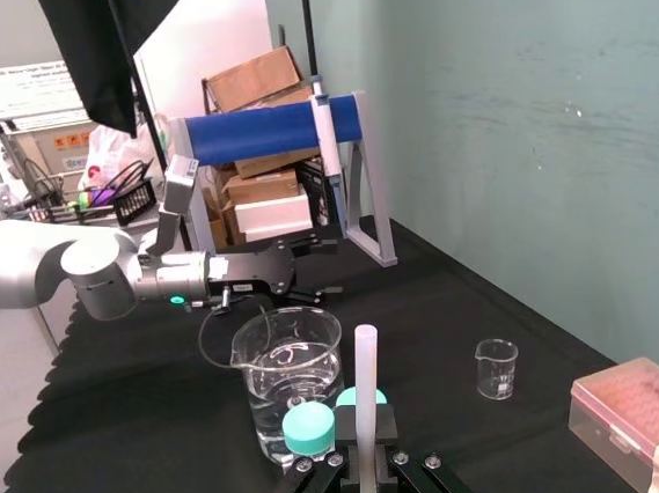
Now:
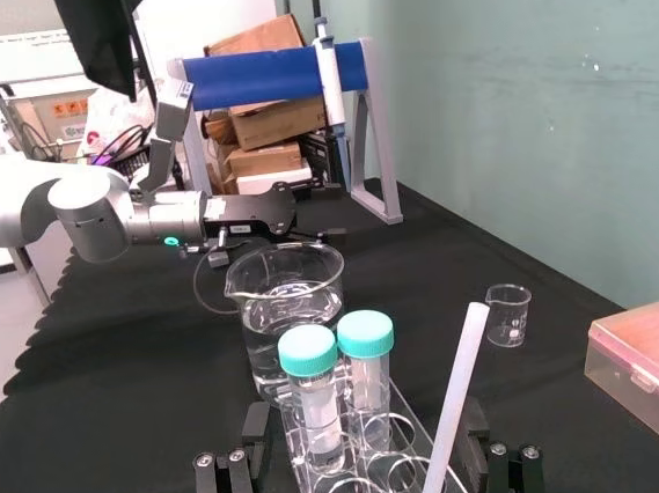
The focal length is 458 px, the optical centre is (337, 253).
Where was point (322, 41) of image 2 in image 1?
[318, 98]
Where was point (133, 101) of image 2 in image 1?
[134, 137]
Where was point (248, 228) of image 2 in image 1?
[250, 287]
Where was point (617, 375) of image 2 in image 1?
[598, 433]
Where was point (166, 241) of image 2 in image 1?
[172, 300]
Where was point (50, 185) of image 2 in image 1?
[62, 250]
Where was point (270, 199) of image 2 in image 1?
[270, 257]
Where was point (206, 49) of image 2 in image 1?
[204, 81]
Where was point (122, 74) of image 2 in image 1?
[122, 112]
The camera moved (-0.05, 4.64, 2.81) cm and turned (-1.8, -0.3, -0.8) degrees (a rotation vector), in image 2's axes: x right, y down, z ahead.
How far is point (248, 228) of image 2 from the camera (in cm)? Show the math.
Match in image 1: (250, 287)
Lens distortion: small
Without the rotation = (250, 287) rotated by (1.8, 0.3, 0.8) degrees = (252, 271)
Parallax in y = 271 - 228 = 43 px
Pixels from centre = 271 - 253 = 18 px
Depth = (focal length × move down - pixels from centre × move ahead) / parallax = (458 × 4.64 - 18 × 2.81) / 43 = (2125.12 - 50.58) / 43 = 2074.54 / 43 = 48.2 cm
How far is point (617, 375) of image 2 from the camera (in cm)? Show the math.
Match in image 1: (598, 433)
Lens distortion: small
Without the rotation = (598, 433) rotated by (1.8, 0.3, 0.8) degrees = (596, 421)
Parallax in y = 421 - 375 = 46 px
Pixels from centre = 421 - 253 = 168 px
Depth = (focal length × move down - pixels from centre × move ahead) / parallax = (458 × 4.64 - 168 × 2.81) / 46 = (2125.12 - 472.08) / 46 = 1653.04 / 46 = 35.9 cm
